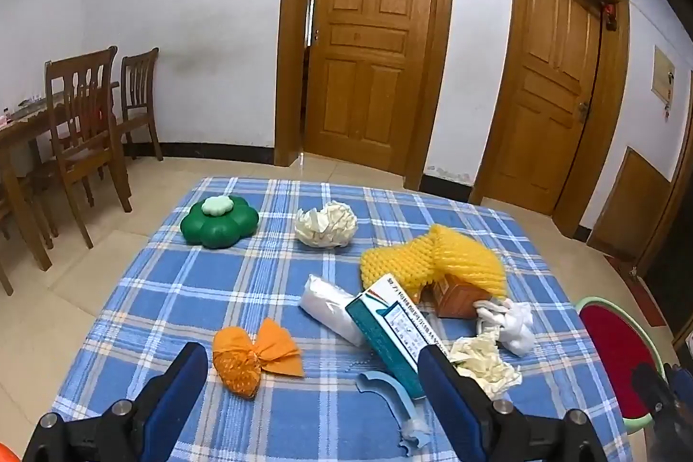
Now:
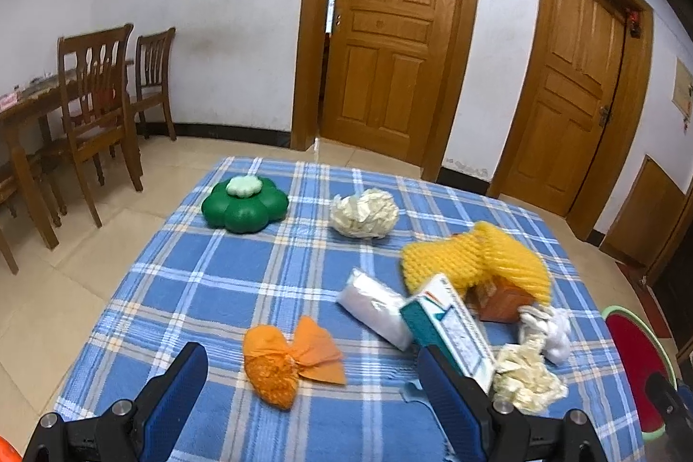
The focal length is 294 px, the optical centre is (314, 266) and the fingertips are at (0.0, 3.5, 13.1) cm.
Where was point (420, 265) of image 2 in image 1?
[376, 268]
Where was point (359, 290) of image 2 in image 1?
[315, 293]
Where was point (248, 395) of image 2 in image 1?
[218, 388]
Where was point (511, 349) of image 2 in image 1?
[466, 341]
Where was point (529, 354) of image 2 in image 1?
[482, 346]
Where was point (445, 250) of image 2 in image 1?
[400, 253]
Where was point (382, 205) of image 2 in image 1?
[340, 216]
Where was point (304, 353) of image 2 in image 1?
[265, 349]
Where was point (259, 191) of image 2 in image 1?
[230, 209]
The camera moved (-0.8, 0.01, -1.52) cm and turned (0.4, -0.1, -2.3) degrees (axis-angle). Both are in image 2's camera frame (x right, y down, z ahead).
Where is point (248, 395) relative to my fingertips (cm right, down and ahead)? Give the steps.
Same point in image 1: (218, 388)
Lens distortion: too large to triangulate
Depth by eye ≈ 17.9 cm
Right of the camera ≈ -4.4 cm
Down from the camera ≈ 8.6 cm
Offset = (right, down, depth) - fingertips = (-4.4, 8.6, 17.9) - (0.0, 3.5, 13.1) = (-4.4, 5.1, 4.8) cm
Between the fingers? no
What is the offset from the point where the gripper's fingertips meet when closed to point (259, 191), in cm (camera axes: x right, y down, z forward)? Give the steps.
Same point in image 1: (230, 209)
Lens distortion: too large to triangulate
Depth by eye ≈ 30.9 cm
Right of the camera ≈ -5.9 cm
Down from the camera ≈ -8.1 cm
Offset = (right, down, depth) - fingertips = (-5.9, -8.1, 30.9) - (0.0, 3.5, 13.1) = (-5.9, -11.6, 17.8) cm
Between the fingers? no
